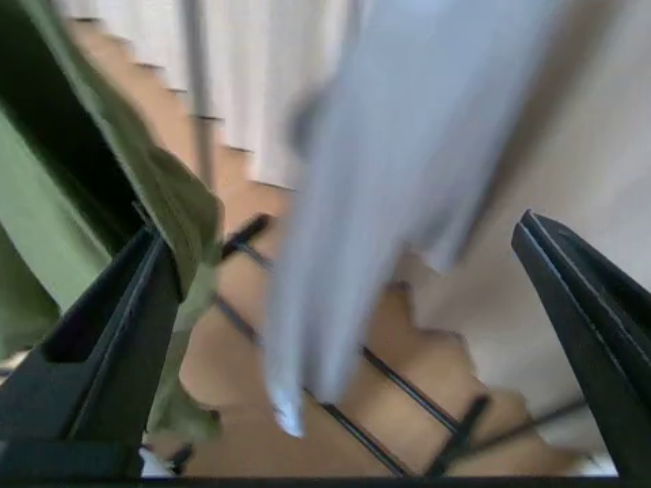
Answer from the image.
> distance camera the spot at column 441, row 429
37.3 inches.
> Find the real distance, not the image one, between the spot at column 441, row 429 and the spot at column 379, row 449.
5.8 inches.
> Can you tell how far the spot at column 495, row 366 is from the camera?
38.8 inches.
